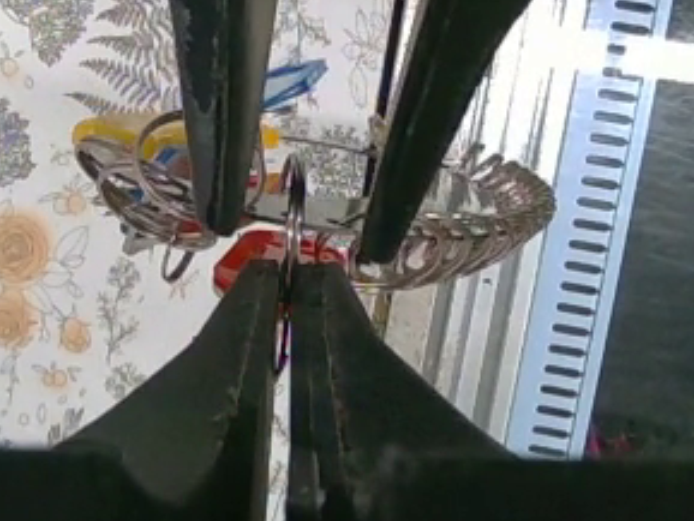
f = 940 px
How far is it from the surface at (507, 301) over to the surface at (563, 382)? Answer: 51 mm
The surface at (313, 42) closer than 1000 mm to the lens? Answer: Yes
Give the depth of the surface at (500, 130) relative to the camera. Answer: 472 mm
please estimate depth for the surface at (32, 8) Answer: 477 mm
